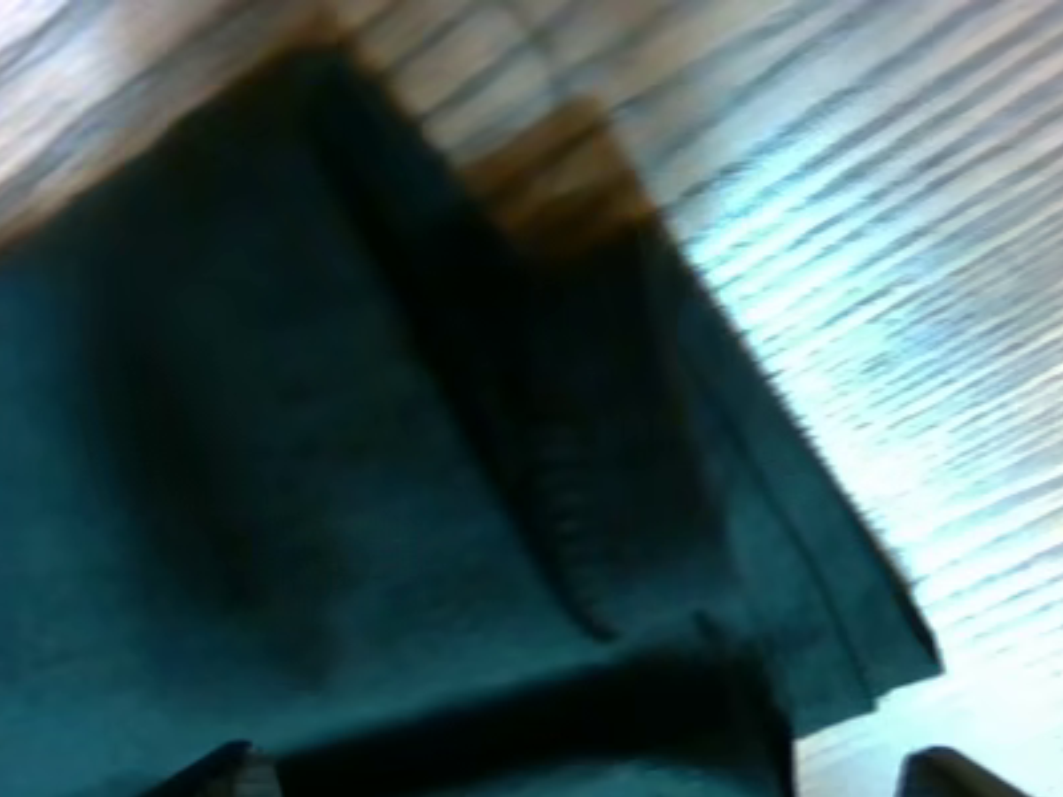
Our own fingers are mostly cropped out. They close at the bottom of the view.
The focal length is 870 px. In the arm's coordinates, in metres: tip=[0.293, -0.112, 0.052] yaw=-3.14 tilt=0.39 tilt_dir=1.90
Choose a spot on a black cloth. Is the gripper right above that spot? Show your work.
Black cloth: at (306, 479)
Where the gripper would land: (540, 454)
Error right in the picture ≈ -0.035 m
Error up in the picture ≈ -0.001 m
Picture right, in the arm's axes = (cos(yaw), sin(yaw)) = (cos(-3.14), sin(-3.14)) = (-1.000, -0.002)
Picture up, in the arm's axes = (-sin(yaw), cos(yaw)) = (0.002, -1.000)
Move = error right * picture right + error up * picture up = -0.035 * (-1.000, -0.002) + (-0.001) * (0.002, -1.000) = (0.035, 0.001) m
Target = tip + move = (0.293, -0.112) + (0.035, 0.001) = (0.328, -0.111) m
Length of the move = sqrt(0.035^2 + 0.001^2) = 0.035 m
Lined up (within 0.02 m)? 0.035 >= 0.02, so no
